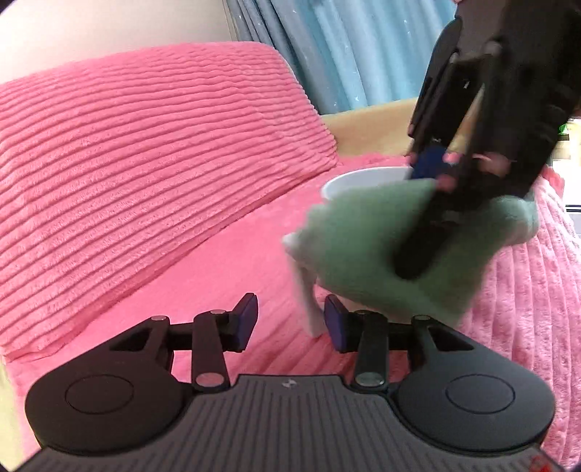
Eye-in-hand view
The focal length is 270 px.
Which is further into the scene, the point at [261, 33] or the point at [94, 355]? The point at [261, 33]
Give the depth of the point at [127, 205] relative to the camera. 32cm
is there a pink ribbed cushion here Yep
